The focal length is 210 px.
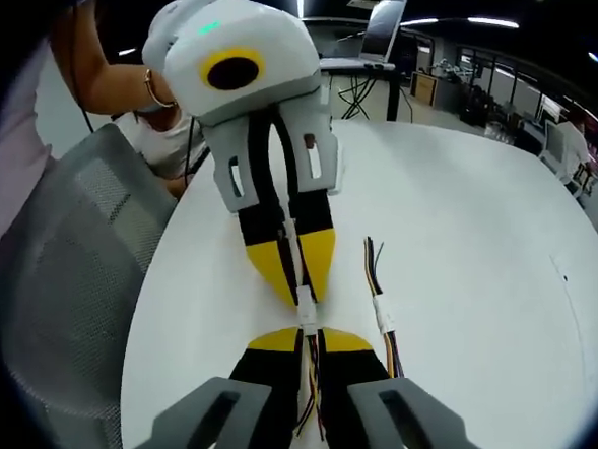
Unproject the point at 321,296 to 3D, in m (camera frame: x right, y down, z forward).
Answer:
(0.014, 0.046, 0.131)

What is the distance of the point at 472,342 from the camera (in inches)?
4.63

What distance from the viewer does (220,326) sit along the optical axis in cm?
15.8

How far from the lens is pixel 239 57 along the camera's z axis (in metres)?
0.065

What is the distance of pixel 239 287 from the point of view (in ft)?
0.603

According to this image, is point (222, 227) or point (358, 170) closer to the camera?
point (222, 227)

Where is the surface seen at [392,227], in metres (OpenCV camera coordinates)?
(0.103, 0.002, 0.220)

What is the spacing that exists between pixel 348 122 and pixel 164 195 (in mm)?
423

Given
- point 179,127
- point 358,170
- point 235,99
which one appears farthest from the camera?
point 179,127

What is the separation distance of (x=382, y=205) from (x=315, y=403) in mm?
222

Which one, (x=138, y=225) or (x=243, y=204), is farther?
(x=138, y=225)

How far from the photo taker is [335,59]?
20.61 inches

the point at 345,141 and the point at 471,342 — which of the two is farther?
the point at 345,141

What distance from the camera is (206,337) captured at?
0.492 feet

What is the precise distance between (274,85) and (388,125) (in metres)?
0.466

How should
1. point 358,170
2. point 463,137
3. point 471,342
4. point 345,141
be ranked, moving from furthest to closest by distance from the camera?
point 463,137
point 345,141
point 358,170
point 471,342

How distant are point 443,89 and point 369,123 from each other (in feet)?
15.173

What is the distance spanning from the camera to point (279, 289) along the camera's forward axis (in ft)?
0.436

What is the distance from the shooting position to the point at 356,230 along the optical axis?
222 mm

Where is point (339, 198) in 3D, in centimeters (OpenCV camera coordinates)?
(5.0, -3.2, 26.0)

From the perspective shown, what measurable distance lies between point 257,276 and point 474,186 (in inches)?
14.40

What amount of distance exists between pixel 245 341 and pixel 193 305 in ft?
0.209

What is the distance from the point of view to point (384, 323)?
0.145 meters
